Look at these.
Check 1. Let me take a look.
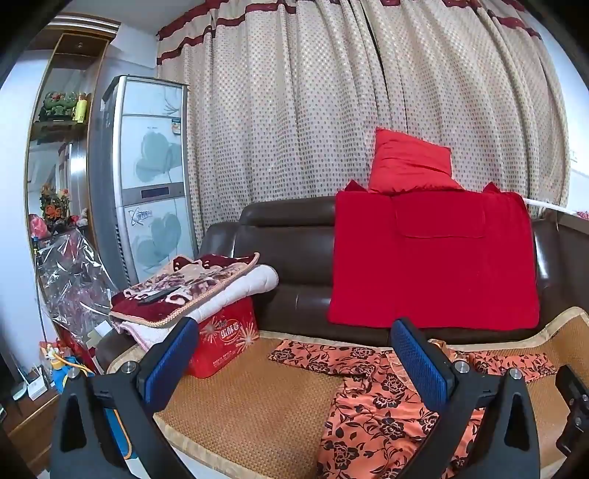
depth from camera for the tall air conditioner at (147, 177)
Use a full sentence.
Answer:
Relative to the camera, the tall air conditioner at (147, 177) sits at a depth of 999 millimeters.
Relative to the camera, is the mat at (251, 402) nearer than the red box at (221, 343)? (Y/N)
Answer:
Y
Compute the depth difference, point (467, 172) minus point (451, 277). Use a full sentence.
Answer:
In this image, point (467, 172) is behind point (451, 277) by roughly 191 millimeters.
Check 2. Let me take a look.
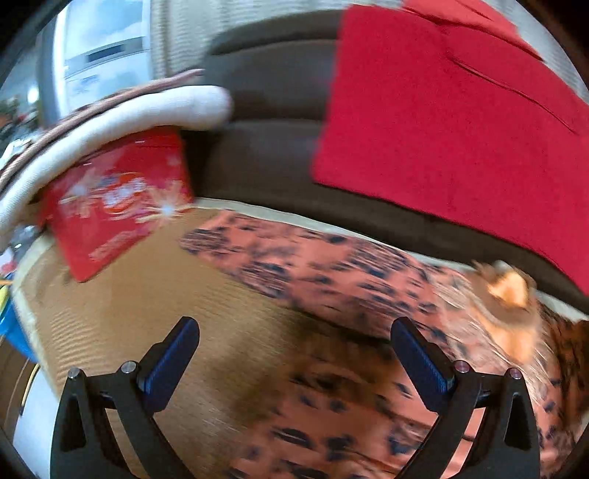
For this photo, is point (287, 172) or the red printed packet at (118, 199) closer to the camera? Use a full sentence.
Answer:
Of point (287, 172) and the red printed packet at (118, 199), the lower depth value goes to the red printed packet at (118, 199).
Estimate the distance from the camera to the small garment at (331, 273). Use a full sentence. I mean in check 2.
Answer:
The distance between the lens and the small garment at (331, 273) is 253 millimeters.
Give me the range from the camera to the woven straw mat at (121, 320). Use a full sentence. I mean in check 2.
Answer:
The scene depth at the woven straw mat at (121, 320) is 212 millimeters.
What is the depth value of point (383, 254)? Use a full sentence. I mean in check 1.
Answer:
The distance from the camera to point (383, 254) is 758 millimeters.
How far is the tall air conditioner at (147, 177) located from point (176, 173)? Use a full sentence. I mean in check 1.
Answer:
The tall air conditioner at (147, 177) and point (176, 173) sit about 204 millimeters from each other.
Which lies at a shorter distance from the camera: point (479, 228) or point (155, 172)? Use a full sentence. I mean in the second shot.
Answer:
Between point (155, 172) and point (479, 228), the nearer to the camera turns out to be point (479, 228).
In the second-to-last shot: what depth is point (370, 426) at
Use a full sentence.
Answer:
Relative to the camera, point (370, 426) sits at a depth of 349 millimeters.
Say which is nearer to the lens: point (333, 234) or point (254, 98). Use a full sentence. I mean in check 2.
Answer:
When point (333, 234) and point (254, 98) are compared by distance to the camera, the closer is point (333, 234).
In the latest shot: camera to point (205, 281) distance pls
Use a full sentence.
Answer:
From the lens, point (205, 281) is about 270 millimeters away.
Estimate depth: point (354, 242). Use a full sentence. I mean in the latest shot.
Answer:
Along the camera's viewing axis, point (354, 242) is 286 millimeters out.
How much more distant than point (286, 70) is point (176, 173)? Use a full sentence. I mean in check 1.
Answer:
Relative to the camera, point (176, 173) is deeper than point (286, 70) by 229 millimeters.
